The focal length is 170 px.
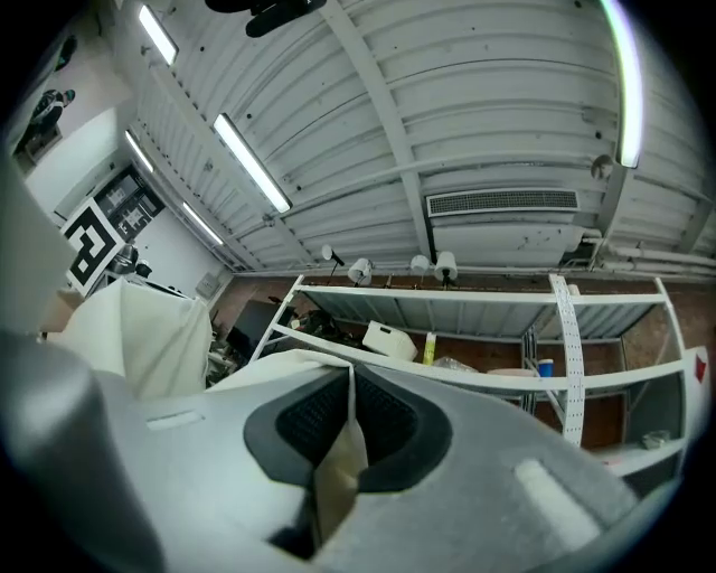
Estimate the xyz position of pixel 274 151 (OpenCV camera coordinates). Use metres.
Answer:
(-0.862, -1.434, 1.465)

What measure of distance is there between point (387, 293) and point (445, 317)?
0.460 metres

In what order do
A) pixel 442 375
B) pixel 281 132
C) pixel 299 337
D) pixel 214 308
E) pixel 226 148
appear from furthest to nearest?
pixel 214 308 > pixel 226 148 > pixel 281 132 > pixel 299 337 > pixel 442 375

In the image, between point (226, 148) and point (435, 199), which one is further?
point (226, 148)

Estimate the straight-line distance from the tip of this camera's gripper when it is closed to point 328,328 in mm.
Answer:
969

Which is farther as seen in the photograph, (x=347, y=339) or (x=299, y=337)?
(x=299, y=337)

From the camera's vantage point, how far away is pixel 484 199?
3.264 feet

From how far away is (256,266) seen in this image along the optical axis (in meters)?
3.936

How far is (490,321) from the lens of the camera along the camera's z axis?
3.021ft

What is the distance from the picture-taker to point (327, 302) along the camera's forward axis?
5.236 ft

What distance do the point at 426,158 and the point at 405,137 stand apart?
252 mm

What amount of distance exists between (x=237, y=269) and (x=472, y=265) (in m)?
5.581

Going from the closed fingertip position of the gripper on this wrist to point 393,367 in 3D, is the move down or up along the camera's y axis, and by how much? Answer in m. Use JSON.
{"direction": "down", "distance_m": 0.357}

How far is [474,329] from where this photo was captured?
3.503 ft

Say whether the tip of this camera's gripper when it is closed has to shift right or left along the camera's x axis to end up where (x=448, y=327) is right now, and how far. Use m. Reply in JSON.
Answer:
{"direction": "right", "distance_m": 0.738}

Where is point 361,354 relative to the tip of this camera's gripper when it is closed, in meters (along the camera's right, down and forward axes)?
(0.051, 0.333, 0.763)

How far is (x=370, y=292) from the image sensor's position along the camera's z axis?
1118 mm

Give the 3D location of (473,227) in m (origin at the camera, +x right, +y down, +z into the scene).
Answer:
(0.961, -0.443, 1.149)

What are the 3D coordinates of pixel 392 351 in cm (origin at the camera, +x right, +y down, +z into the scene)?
(19.7, 35.4, 81.8)

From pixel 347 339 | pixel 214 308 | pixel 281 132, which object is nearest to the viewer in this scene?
pixel 347 339

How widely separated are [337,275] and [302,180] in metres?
1.352

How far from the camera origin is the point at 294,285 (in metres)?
1.577

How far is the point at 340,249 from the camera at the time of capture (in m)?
2.493

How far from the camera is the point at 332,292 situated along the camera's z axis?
1.303 metres

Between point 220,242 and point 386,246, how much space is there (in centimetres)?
337.1

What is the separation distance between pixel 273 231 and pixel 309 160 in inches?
61.48

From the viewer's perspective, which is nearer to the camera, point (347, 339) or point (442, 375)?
point (442, 375)
